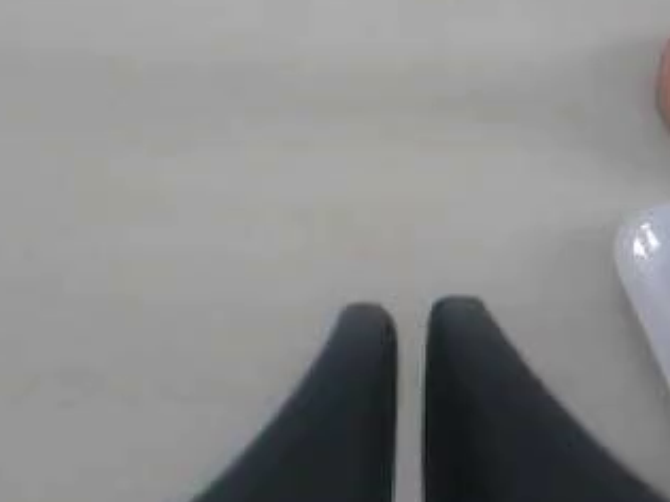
Prompt: What's the distance from my viewpoint to pixel (64, 430) (cm)?
Response: 34.7

Prompt: camera to pixel (75, 441) distance pls
(in cm)
Response: 34.3

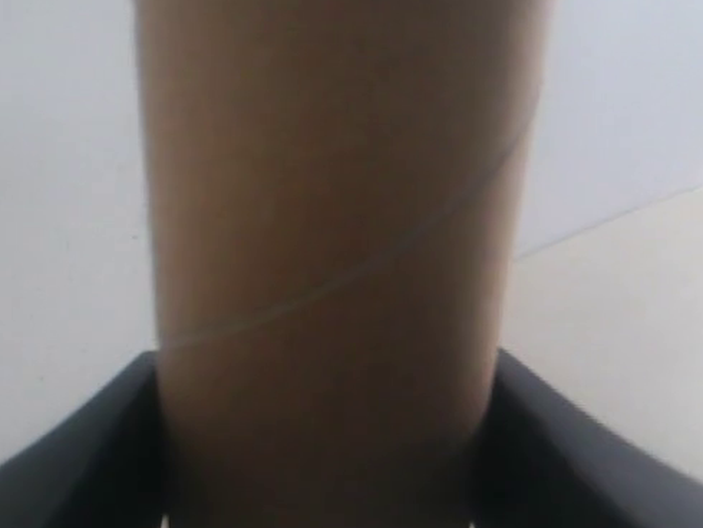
Prompt: What's the distance from my viewpoint to pixel (531, 214) (cm)?
Response: 61.2

Prompt: camera to pixel (283, 53) distance pls
(in cm)
Response: 7.8

